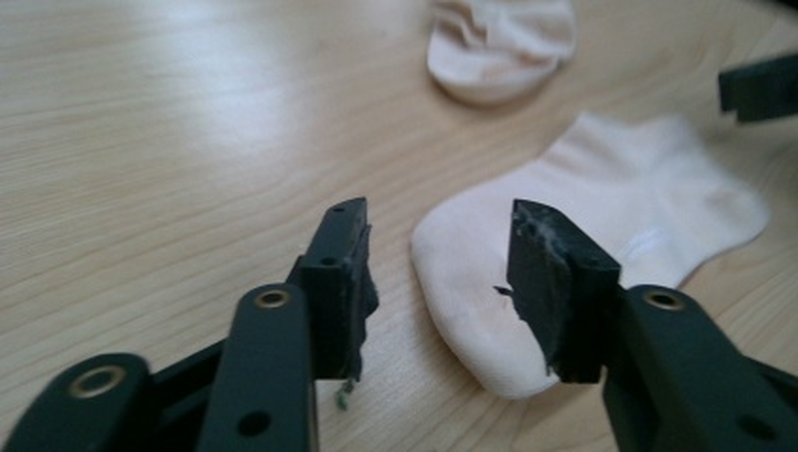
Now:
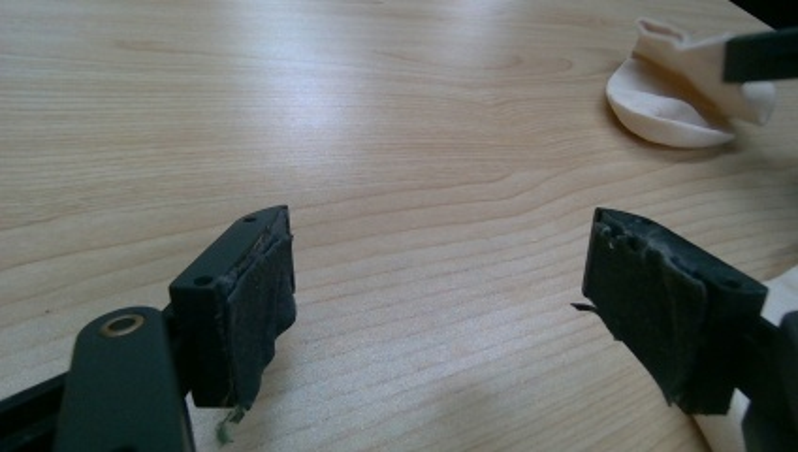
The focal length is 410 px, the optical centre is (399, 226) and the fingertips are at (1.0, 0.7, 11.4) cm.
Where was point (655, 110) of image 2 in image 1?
[479, 72]
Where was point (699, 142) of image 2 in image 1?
[526, 88]
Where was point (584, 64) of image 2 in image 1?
[396, 32]
